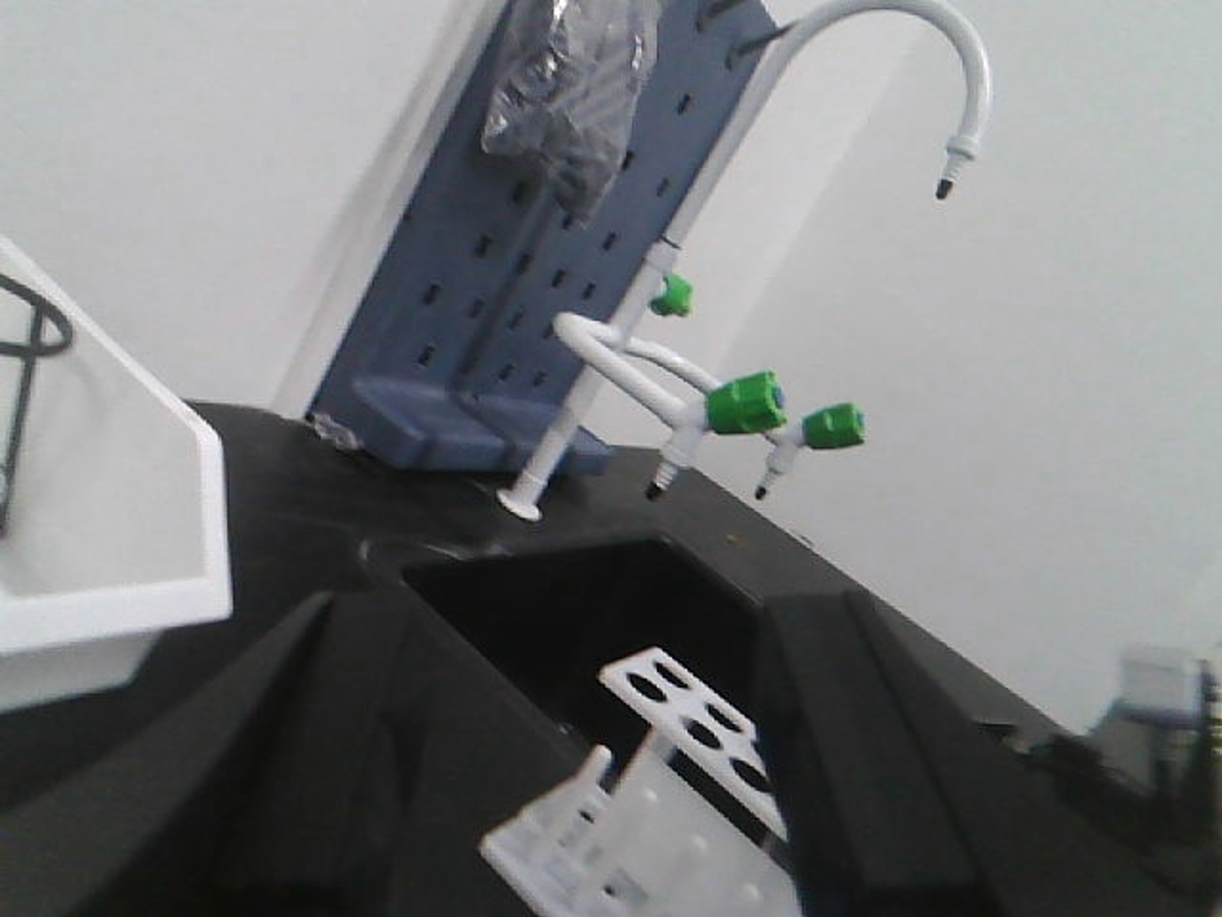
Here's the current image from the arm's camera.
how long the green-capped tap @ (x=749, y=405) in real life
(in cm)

5.7

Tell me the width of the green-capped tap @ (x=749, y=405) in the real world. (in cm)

3.8

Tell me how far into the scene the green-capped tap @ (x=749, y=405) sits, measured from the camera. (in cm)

65.3

